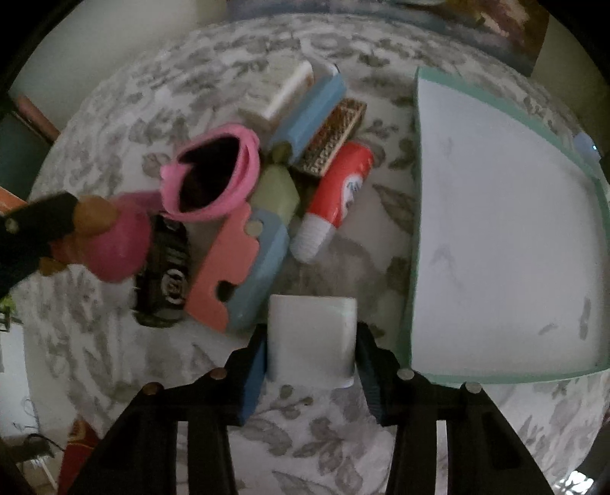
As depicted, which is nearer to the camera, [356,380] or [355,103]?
[356,380]

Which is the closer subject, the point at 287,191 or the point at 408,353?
the point at 408,353

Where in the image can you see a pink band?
[214,179]

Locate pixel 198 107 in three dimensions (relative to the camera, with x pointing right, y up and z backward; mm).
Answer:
(-110, 160, -173)

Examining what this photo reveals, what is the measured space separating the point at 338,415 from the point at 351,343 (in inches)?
2.06

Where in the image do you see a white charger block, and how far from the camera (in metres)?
(312, 331), 0.098 metres

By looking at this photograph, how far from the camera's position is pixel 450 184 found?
13.2cm

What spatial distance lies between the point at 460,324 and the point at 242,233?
0.135 metres

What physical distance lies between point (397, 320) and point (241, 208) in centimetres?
10.5

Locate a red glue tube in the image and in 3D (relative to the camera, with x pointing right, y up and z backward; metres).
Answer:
[336,194], at (0.014, 0.038, -0.116)

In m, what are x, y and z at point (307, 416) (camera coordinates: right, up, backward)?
(-0.001, -0.084, -0.114)

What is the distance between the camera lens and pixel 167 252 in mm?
115

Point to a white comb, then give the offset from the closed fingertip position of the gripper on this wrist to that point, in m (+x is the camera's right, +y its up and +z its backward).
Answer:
(286,95), offset (-0.015, 0.139, 0.018)

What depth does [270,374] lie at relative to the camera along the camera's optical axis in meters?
0.098

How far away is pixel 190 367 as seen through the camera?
0.124 meters

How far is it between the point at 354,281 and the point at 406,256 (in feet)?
0.114

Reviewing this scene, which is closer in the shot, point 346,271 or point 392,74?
point 346,271

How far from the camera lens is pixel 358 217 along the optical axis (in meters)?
0.136

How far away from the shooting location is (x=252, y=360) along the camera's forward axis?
8.4 centimetres

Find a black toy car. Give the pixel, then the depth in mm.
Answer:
(164, 274), 109 mm

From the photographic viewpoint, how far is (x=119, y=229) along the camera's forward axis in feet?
0.227

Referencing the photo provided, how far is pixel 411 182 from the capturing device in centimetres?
13.7
